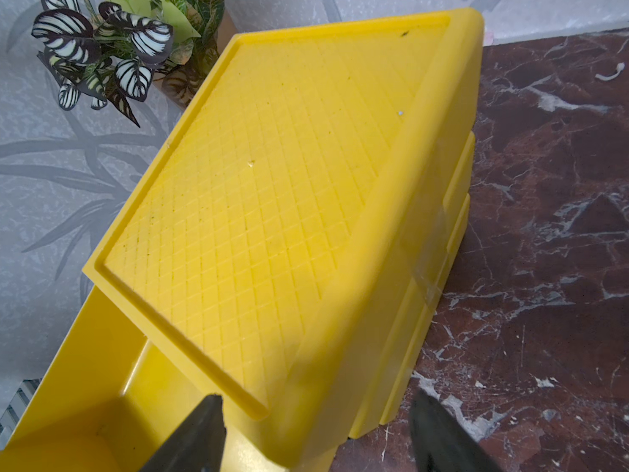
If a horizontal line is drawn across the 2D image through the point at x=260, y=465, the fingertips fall above it.
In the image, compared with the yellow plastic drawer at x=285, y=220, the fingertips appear lower.
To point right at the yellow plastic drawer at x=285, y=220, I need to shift 2 cm left and 4 cm up.
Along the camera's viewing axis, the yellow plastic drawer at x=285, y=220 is 14 cm out.
